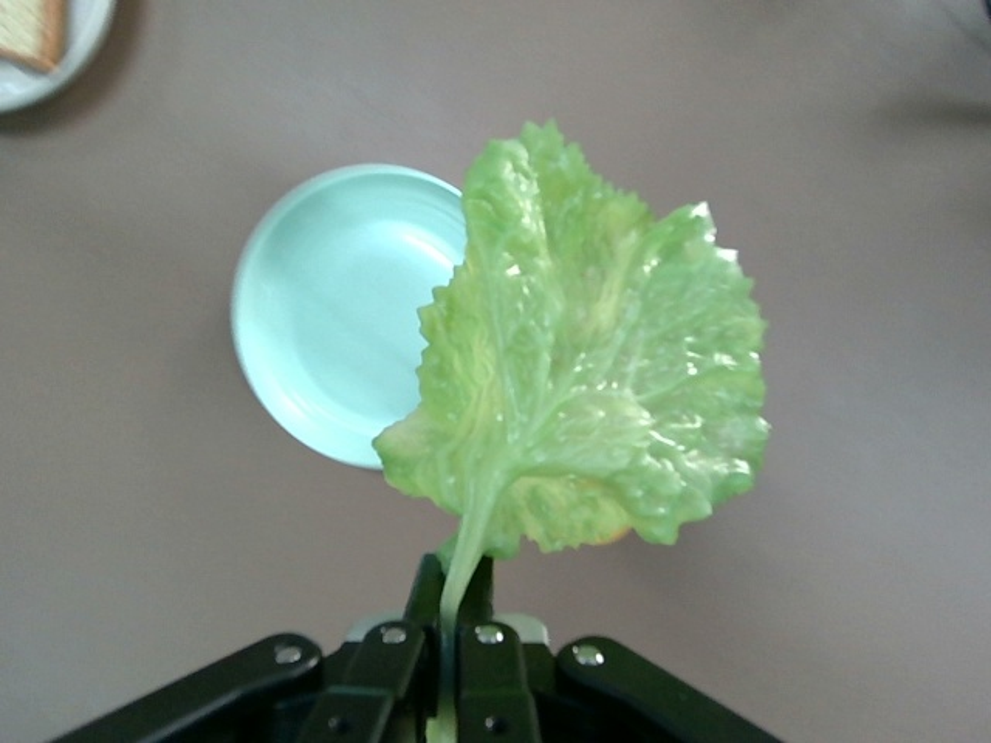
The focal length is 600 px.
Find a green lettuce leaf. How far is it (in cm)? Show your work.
Position in the image: (590, 372)
Endpoints: (489, 144), (619, 532)
Span in pixels = sqrt((619 - 489)**2 + (532 - 144)**2) = 409 px
True span ~ 11.0 cm
Distance = focal length * true span / span in pixels = 600 * 11.0 / 409 = 16.1 cm
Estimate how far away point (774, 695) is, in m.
0.426
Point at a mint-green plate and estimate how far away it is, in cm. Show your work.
Position in the image: (352, 251)
Endpoints: (296, 435), (380, 166)
Span in pixels = sqrt((380 - 296)**2 + (435 - 166)**2) = 282 px
True span ~ 19.0 cm
Distance = focal length * true span / span in pixels = 600 * 19.0 / 282 = 40.4 cm
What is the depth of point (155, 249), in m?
0.429
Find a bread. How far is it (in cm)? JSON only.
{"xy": [25, 39], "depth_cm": 39.6}
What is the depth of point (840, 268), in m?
0.400
